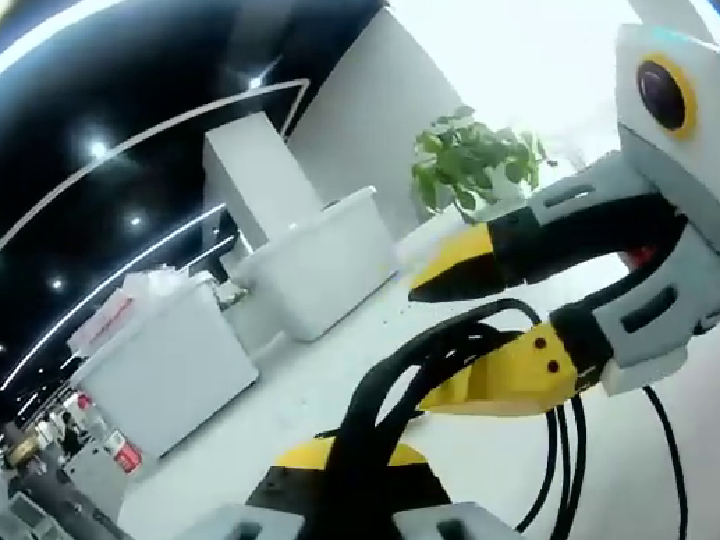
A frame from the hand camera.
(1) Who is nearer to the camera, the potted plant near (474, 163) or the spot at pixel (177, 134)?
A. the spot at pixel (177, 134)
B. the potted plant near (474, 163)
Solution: B.
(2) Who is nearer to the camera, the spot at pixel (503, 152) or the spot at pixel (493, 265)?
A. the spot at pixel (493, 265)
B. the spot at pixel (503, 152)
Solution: A.
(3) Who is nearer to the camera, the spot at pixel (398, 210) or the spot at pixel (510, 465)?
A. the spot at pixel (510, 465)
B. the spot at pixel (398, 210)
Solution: A.
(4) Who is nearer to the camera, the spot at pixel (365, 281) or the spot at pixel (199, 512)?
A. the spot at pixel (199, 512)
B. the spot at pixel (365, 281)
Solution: A.
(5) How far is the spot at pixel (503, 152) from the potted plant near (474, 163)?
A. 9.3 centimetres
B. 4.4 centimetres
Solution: A.
